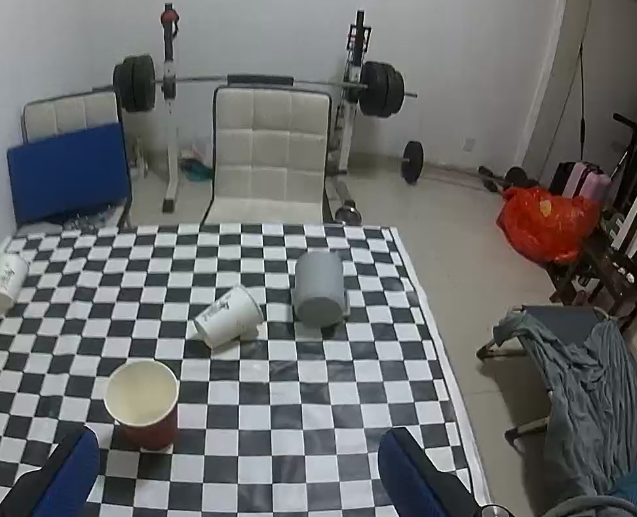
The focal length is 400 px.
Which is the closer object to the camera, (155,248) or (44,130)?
(155,248)

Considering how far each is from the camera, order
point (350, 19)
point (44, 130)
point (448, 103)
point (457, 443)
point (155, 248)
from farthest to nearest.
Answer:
point (448, 103), point (350, 19), point (44, 130), point (155, 248), point (457, 443)

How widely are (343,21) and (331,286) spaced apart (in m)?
2.13

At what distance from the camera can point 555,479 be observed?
3.515 ft

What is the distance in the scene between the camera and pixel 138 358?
57.6 cm

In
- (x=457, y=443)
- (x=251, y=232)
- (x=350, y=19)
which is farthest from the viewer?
(x=350, y=19)

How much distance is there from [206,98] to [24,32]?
4.013 feet

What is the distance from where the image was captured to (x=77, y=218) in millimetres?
1319

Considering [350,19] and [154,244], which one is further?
[350,19]

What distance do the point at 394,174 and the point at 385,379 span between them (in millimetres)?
2425

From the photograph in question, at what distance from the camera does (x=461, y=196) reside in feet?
9.26

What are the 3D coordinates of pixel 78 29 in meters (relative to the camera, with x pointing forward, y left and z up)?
(1.694, 1.215, 1.350)

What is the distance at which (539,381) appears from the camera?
1630 mm

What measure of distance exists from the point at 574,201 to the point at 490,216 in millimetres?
662

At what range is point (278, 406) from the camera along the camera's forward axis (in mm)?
558

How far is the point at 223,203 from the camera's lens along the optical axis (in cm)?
148.9

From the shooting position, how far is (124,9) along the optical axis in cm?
181.6

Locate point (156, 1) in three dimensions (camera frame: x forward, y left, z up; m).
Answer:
(1.844, 0.808, 1.516)

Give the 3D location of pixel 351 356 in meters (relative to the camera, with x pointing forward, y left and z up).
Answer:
(0.651, -0.057, -0.159)

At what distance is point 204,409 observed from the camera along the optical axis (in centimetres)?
53.2

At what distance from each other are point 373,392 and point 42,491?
1.906 ft

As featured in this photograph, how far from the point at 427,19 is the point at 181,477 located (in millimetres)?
2725

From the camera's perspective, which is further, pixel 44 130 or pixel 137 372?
pixel 44 130
